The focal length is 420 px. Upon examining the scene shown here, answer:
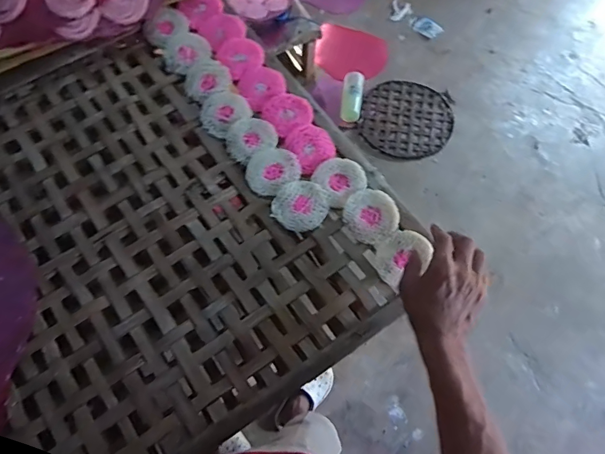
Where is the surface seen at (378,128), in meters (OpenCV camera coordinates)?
(0.310, -0.402, 1.729)

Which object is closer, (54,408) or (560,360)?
(54,408)

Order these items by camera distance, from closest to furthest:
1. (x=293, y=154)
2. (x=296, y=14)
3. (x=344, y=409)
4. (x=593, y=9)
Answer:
(x=293, y=154) → (x=344, y=409) → (x=296, y=14) → (x=593, y=9)

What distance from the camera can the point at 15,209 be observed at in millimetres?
609

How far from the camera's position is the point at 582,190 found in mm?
1645

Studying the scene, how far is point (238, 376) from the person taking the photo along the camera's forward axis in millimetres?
534

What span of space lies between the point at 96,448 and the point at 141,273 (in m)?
0.214

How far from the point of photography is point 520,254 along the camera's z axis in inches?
61.14

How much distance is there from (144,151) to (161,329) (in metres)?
0.270

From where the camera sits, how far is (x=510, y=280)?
153.8cm

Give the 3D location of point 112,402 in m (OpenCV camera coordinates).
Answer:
(-0.236, 0.218, 0.517)

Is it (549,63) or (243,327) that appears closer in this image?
(243,327)

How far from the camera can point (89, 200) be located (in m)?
0.613

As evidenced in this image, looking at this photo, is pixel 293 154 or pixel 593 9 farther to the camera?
pixel 593 9

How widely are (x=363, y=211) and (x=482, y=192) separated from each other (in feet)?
3.861

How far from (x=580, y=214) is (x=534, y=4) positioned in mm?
1092

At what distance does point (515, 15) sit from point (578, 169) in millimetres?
843

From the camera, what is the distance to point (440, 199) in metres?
1.618

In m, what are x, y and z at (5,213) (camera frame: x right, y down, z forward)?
(-0.435, -0.020, 0.605)

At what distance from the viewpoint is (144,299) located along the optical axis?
1.823 ft

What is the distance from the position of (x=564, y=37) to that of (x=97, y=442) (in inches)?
91.09

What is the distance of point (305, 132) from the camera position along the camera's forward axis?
64.4cm

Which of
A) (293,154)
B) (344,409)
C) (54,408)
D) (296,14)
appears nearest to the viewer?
(54,408)
